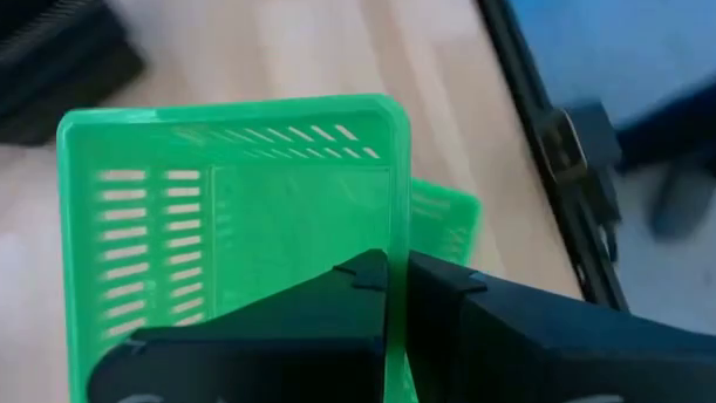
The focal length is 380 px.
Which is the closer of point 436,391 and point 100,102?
point 436,391

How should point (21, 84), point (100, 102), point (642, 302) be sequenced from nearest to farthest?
point (21, 84) → point (100, 102) → point (642, 302)

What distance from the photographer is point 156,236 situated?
0.495 ft

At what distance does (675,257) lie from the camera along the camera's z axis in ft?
3.38

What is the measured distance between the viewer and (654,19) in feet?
3.82

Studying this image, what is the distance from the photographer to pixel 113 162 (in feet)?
0.44

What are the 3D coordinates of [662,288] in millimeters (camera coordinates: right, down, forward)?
(828, 238, 1015)

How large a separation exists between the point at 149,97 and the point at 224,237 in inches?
10.88

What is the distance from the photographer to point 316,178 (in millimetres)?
164

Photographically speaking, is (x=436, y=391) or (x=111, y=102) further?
(x=111, y=102)

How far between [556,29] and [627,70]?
0.803 feet

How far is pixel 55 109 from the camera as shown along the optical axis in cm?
32.6

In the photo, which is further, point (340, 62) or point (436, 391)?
point (340, 62)

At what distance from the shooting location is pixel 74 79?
1.055 ft

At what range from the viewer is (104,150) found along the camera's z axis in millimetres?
131

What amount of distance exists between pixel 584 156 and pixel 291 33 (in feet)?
0.96

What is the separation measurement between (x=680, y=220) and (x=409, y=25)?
1089 millimetres

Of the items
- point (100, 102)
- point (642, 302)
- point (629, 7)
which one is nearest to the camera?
point (100, 102)

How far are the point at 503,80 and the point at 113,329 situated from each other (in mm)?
358

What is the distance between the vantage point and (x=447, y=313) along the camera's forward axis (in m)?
0.06

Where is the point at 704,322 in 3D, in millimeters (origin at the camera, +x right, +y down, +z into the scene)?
(918, 321, 988)

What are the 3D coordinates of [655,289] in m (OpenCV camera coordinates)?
(0.808, 0.241, 1.014)

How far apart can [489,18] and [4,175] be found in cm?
49.6
